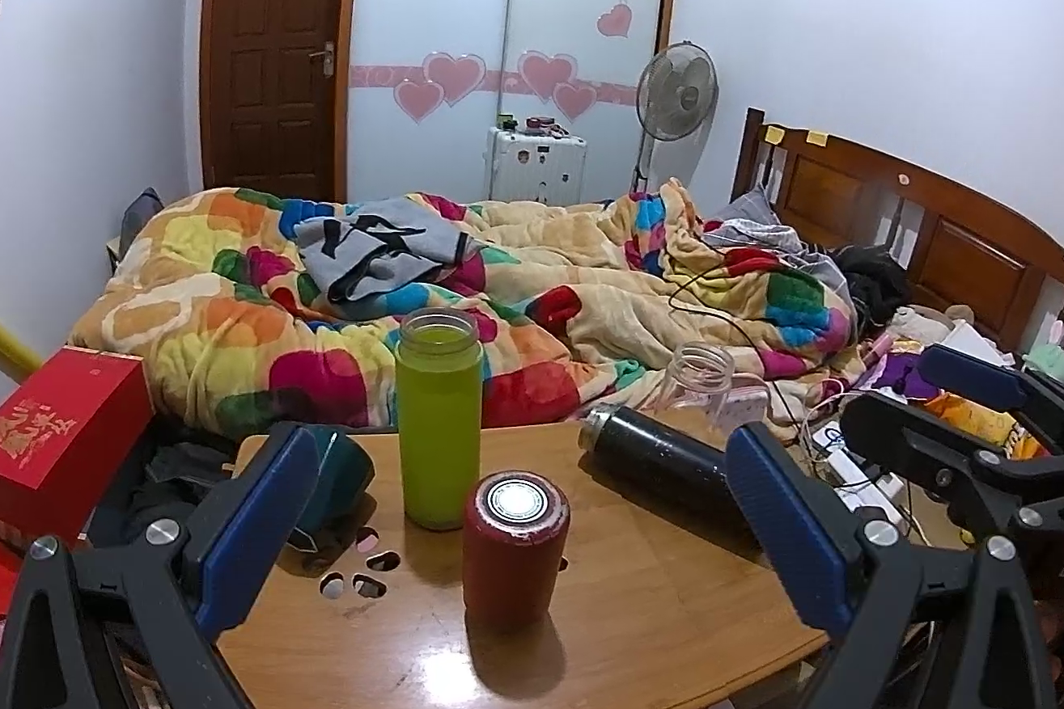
**Which of these two is further from the camera: the colourful blanket at 443,280, the red cup at 515,551?**
The colourful blanket.

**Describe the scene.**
A bedroom is seen past black and blue gripper jaws, with several bottles and containers on a wooden table in front. Behind the table is a bed with a rumpled, multicoloured blanket. A fan, a white suitcase and sliding doors decorated with hearts are at the back.

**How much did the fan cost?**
Can't tell from the photo.

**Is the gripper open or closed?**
It's open.

